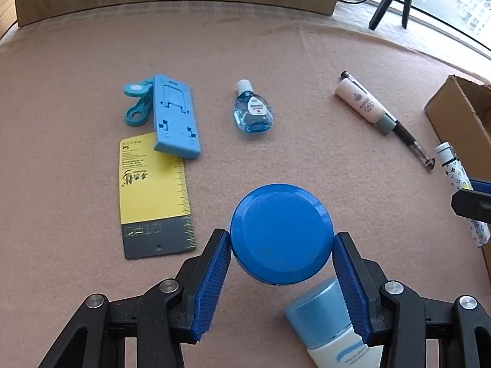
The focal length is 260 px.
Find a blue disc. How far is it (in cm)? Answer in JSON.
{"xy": [281, 229], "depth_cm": 11.1}
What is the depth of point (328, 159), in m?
0.221
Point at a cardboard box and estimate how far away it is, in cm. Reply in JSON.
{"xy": [467, 115], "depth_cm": 23.4}
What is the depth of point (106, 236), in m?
0.141
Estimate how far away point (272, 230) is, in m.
0.110
